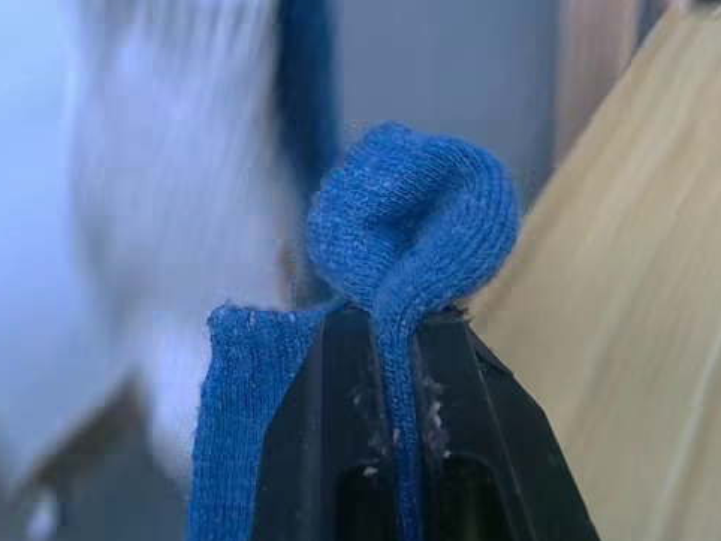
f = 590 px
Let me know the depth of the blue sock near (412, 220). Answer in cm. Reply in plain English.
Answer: Measured from the camera, the blue sock near (412, 220) is 10.2 cm away.
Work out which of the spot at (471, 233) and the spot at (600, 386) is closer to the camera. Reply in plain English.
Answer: Comparing the spot at (471, 233) with the spot at (600, 386), the nearer to the camera is the spot at (471, 233).
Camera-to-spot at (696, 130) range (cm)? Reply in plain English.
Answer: The spot at (696, 130) has a depth from the camera of 33.0 cm.
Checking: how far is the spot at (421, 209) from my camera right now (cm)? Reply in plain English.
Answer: The distance from the camera to the spot at (421, 209) is 10.1 cm.
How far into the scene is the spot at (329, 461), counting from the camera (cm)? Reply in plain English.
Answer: The picture puts the spot at (329, 461) at a depth of 6.5 cm.
